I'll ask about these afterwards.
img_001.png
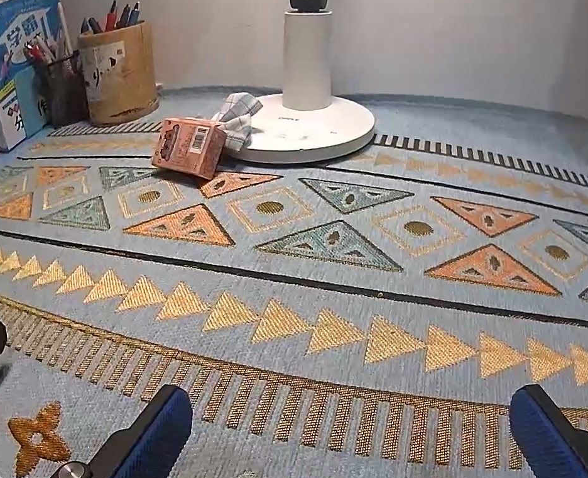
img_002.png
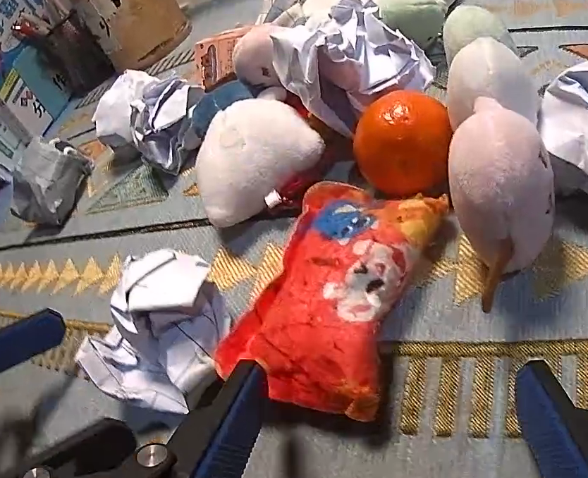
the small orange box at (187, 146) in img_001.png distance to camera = 29.1 cm.
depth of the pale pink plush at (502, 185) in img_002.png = 9.8 cm.
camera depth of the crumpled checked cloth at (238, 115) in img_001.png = 31.4 cm.
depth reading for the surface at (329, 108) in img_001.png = 37.9 cm.
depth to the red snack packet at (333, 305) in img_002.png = 12.5 cm.
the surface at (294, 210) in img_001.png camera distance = 26.3 cm.
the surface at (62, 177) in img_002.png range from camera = 28.3 cm.
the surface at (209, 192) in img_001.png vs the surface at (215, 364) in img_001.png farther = The surface at (209, 192) in img_001.png.
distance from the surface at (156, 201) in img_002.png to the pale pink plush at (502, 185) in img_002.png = 20.4 cm.
